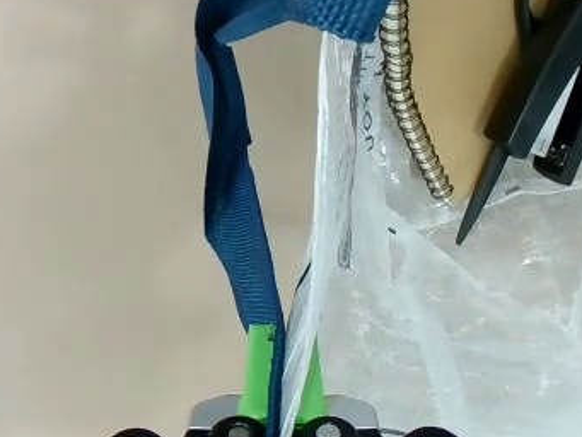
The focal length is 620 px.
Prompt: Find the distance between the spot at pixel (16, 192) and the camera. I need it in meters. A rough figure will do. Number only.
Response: 0.35

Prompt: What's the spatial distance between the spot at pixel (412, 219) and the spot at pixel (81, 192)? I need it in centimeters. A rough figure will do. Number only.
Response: 20

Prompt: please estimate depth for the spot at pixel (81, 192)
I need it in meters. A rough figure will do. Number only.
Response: 0.36

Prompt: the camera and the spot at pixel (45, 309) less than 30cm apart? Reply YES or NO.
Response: NO

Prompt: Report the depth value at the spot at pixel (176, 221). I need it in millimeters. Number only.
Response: 368

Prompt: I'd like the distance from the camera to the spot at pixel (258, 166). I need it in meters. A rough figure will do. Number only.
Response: 0.36

